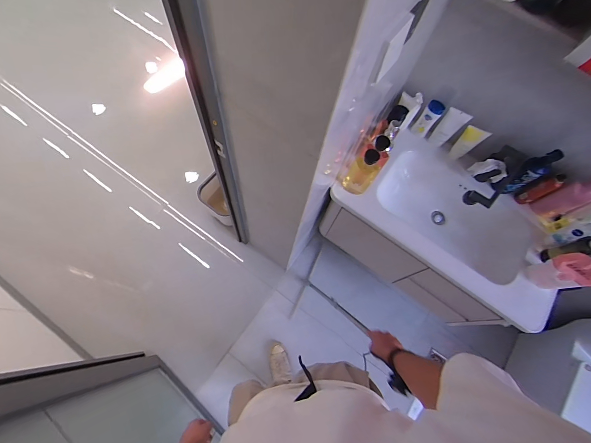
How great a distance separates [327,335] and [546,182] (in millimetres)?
1317

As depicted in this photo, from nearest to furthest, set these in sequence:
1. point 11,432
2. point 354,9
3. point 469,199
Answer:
1. point 354,9
2. point 469,199
3. point 11,432

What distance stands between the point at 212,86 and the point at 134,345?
5.385 feet

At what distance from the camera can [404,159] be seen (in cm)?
127.7

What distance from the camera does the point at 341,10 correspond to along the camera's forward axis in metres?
0.349

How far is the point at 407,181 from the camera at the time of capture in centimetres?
131.7

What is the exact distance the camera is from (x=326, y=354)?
69.17 inches

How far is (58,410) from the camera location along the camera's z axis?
136.9cm

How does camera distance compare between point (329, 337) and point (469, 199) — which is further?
point (329, 337)

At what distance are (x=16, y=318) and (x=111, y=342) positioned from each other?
457mm

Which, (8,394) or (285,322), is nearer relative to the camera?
(8,394)

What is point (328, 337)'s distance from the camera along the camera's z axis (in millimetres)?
1788

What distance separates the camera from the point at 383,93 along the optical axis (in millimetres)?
1011

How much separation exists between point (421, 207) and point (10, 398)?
1913 millimetres

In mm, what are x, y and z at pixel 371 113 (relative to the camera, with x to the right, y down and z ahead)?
(259, -366, 1018)

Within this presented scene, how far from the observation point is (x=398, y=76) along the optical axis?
103.5 cm

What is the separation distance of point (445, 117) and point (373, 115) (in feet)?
1.056

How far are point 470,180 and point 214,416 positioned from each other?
5.386 ft

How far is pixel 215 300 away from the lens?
181.7cm

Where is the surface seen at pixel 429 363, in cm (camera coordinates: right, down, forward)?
(28.6, 30.2, 63.9)

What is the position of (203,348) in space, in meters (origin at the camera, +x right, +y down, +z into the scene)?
(-0.534, 0.743, 1.750)

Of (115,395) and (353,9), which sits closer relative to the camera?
(353,9)

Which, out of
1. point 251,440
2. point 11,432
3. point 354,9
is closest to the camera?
point 354,9
